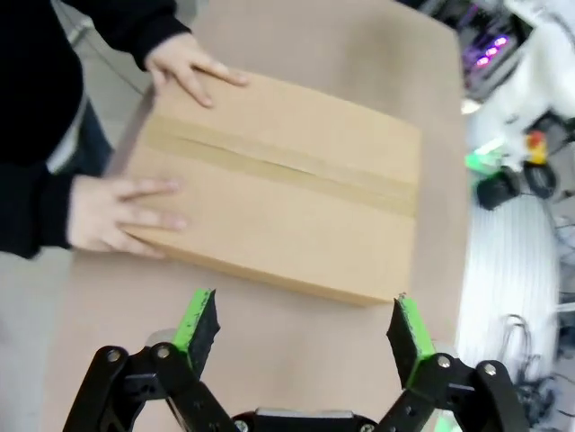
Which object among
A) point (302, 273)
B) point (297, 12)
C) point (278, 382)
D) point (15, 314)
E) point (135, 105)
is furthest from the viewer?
point (135, 105)

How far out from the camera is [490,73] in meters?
1.809

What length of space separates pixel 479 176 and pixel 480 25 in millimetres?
1277

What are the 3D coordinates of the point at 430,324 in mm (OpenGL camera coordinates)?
(221, -160, -455)

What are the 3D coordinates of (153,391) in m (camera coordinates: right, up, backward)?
(-0.045, -0.057, -0.093)

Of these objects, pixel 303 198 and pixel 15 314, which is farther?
pixel 15 314

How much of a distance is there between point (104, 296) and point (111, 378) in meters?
0.382

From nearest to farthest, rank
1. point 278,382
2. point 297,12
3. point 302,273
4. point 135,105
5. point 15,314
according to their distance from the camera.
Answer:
point 302,273, point 278,382, point 297,12, point 15,314, point 135,105

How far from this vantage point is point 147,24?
369mm

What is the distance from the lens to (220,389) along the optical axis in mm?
389

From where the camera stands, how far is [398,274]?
0.360 m

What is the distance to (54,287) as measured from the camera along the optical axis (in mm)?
1177

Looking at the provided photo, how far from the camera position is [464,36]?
1482mm

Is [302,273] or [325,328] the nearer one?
[302,273]

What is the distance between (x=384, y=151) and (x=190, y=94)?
0.870ft

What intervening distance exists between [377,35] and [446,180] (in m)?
0.362

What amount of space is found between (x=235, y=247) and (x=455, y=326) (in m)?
0.373

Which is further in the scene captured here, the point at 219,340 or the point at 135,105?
the point at 135,105

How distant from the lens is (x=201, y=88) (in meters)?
0.381

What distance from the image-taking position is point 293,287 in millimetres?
406

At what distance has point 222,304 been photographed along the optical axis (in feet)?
1.388

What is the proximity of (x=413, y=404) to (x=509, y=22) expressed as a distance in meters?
2.431

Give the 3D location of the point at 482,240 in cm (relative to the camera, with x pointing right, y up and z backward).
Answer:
(46.4, -4.8, -68.4)
